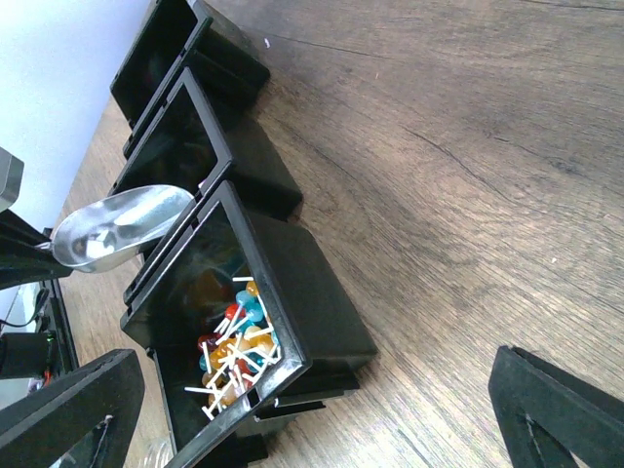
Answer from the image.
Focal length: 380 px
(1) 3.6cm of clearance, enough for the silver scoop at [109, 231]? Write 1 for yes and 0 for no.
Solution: 0
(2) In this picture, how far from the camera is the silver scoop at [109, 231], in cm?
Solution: 32.4cm
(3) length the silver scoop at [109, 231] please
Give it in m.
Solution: 0.112m
